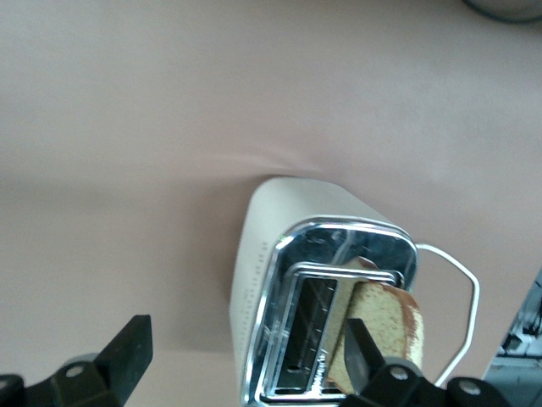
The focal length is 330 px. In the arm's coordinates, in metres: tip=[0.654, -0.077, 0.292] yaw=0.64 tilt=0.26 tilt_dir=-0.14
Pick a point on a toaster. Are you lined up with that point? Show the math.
Toaster: pixel (279, 255)
Spot straight below the gripper: (222, 188)
Gap right in the image ≈ 0.039 m
Gap up in the image ≈ -0.019 m
Image right, in the arm's axes = (cos(yaw), sin(yaw)) = (cos(0.64), sin(0.64)) = (0.802, 0.597)
Image up, in the arm's axes = (-sin(yaw), cos(yaw)) = (-0.597, 0.802)
Move = gap right × image right + gap up × image up = 0.039 × (0.802, 0.597) + (-0.019) × (-0.597, 0.802) = (0.043, 0.008) m
New position = tip + move = (0.654, -0.077) + (0.043, 0.008) = (0.697, -0.069) m
Distance to move = √(0.043² + 0.008²) = 0.044 m
Lined up (within 0.02 m)? 0.044 ≥ 0.02, so no
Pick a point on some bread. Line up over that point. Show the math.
Bread: pixel (384, 326)
Spot straight below the gripper: (222, 188)
Gap right in the image ≈ 0.128 m
Gap up in the image ≈ -0.084 m
Image right, in the arm's axes = (cos(yaw), sin(yaw)) = (cos(0.64), sin(0.64)) = (0.802, 0.597)
Image up, in the arm's axes = (-sin(yaw), cos(yaw)) = (-0.597, 0.802)
Move = gap right × image right + gap up × image up = 0.128 × (0.802, 0.597) + (-0.084) × (-0.597, 0.802) = (0.153, 0.009) m
New position = tip + move = (0.654, -0.077) + (0.153, 0.009) = (0.807, -0.068) m
Distance to move = √(0.153² + 0.009²) = 0.153 m
Lined up before the move (within 0.02 m)? 0.153 ≥ 0.02, so no
